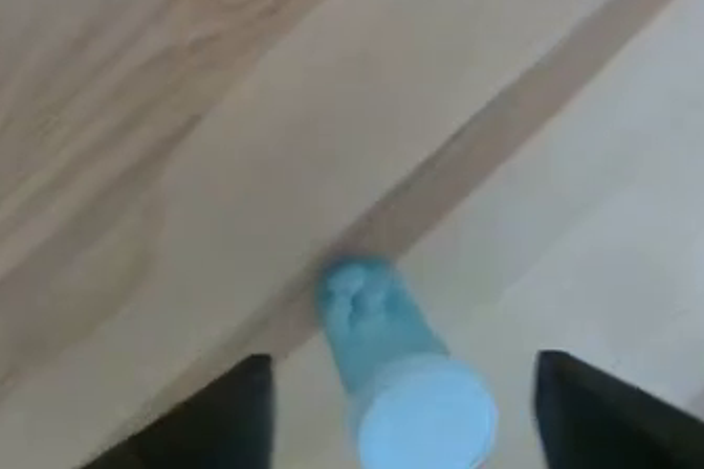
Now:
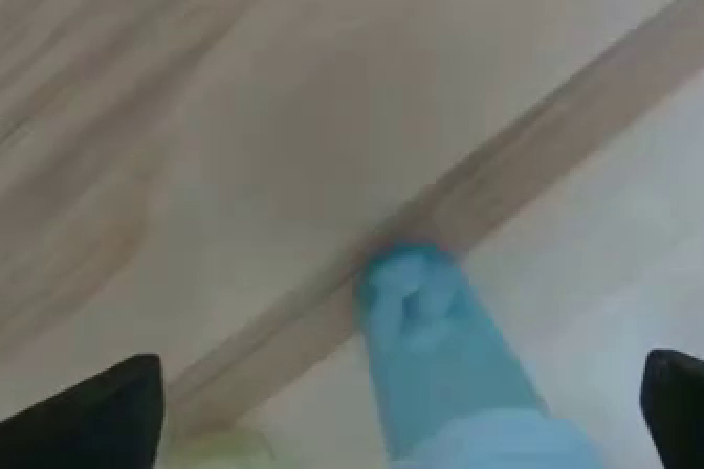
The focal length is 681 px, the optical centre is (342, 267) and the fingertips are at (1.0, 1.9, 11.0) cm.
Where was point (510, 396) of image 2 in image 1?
[425, 349]
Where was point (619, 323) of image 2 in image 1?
[519, 304]
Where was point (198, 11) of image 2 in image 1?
[186, 99]
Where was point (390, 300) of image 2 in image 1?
[342, 300]
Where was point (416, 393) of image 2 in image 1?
[363, 364]
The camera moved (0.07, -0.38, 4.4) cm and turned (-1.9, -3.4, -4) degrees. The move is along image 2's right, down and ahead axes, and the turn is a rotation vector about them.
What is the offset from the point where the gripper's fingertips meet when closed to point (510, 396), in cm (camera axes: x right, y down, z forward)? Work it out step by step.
Same point in image 1: (425, 349)
Lens distortion: small
With the camera's turn undone = (425, 349) rotated by (1.9, 3.4, 4) degrees = (461, 334)
Shift in y = 334 - 396 = -62 px
Pixels from centre = 334 - 267 = 67 px
Depth = (focal length · move down - pixels from centre · move ahead) / shift = (681 · (-0.38) - 67 · 4.4) / (-62) = (-258.78 - 294.8) / (-62) = -553.58 / (-62) = 8.9 cm
Right of the camera = (x - centre x) · depth / focal length = (510 - 342) · 8.9 / 681 = 2.2 cm
Down from the camera = (y - centre y) · depth / focal length = (396 - 267) · 8.9 / 681 = 1.7 cm
From the fingertips = (right, down, depth) - fingertips = (2.2, 1.7, 8.9) - (1.0, 1.9, 11.0) = (1.2, -0.2, -2.1) cm
Is that point where the fingertips would close? yes
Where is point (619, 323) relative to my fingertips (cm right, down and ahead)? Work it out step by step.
Same point in image 1: (519, 304)
Lens distortion: small
With the camera's turn undone = (519, 304) rotated by (1.9, 3.4, 4) degrees = (560, 296)
Shift in x = 560 - 619 = -59 px
Pixels from centre = 560 - 342 = 218 px
Depth = (focal length · move right - pixels from centre · move ahead) / shift = (681 · 0.07 - 218 · 4.4) / (-59) = (47.67 - 959.2) / (-59) = -911.53 / (-59) = 15.4 cm
Right of the camera = (x - centre x) · depth / focal length = (619 - 342) · 15.4 / 681 = 6.3 cm
Down from the camera = (y - centre y) · depth / focal length = (323 - 267) · 15.4 / 681 = 1.3 cm
From the fingertips = (right, down, depth) - fingertips = (6.3, 1.3, 15.4) - (1.0, 1.9, 11.0) = (5.3, -0.6, 4.4) cm
Is that point where the fingertips would close? no
